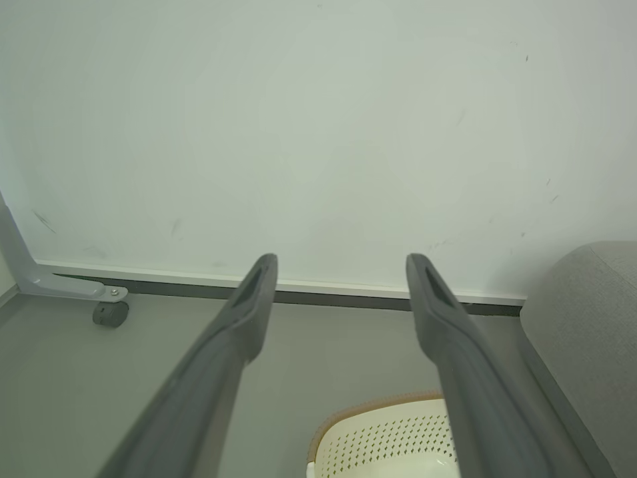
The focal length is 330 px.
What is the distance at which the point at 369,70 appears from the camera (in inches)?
20.99

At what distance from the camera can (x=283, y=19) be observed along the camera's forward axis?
0.498m

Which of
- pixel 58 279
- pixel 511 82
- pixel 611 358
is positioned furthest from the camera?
pixel 58 279

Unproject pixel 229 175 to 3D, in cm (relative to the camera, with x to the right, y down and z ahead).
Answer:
(-16.5, -12.0, 62.5)

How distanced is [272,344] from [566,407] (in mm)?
567

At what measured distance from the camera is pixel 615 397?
42.8 cm

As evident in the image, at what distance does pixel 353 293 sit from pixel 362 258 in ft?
0.303

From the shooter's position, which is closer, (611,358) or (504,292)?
(611,358)

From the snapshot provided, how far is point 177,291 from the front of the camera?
76.2cm

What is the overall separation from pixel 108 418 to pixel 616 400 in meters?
0.804

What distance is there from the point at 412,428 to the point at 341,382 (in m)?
0.176

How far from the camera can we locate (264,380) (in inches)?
24.35

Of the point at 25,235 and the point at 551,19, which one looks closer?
the point at 551,19

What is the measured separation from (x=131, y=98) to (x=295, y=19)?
29.8 centimetres

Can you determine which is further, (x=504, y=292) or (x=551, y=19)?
(x=504, y=292)

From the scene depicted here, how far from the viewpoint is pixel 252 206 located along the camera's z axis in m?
0.659

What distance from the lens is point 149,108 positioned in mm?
564

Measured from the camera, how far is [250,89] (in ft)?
1.803

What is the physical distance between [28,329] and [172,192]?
40.7cm

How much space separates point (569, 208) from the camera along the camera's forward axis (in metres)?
0.659

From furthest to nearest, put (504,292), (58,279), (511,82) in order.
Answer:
(504,292) → (58,279) → (511,82)

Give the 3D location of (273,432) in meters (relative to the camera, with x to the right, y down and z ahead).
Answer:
(-0.077, 0.331, 0.537)

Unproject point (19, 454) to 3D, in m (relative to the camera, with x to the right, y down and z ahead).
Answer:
(-0.454, 0.325, 0.470)
